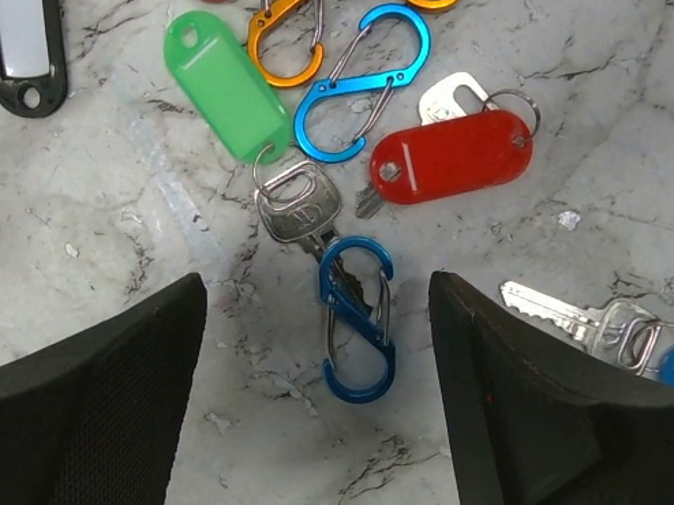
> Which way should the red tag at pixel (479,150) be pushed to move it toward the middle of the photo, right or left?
left
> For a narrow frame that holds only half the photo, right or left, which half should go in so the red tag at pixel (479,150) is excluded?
left
